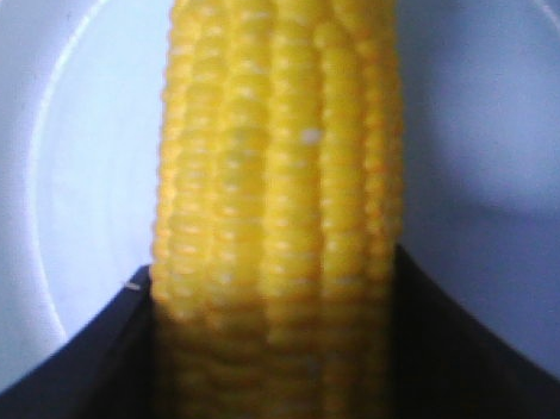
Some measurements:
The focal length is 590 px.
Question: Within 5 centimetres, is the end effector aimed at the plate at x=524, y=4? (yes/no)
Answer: No.

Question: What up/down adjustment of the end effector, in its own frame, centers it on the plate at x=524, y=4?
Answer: Up by 5.4 centimetres.

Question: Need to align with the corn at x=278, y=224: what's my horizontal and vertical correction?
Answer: Left by 0.1 centimetres, up by 2.8 centimetres.

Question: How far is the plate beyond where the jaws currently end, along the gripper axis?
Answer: Around 3.5 centimetres.

